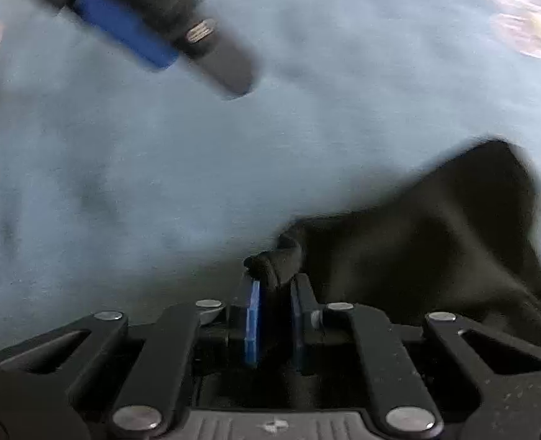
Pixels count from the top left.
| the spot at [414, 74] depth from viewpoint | 13 inches |
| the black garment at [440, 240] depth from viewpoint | 8 inches |
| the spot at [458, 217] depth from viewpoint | 8 inches |
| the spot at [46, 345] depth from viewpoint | 3 inches |
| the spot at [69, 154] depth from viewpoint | 9 inches |
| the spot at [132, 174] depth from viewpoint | 9 inches |
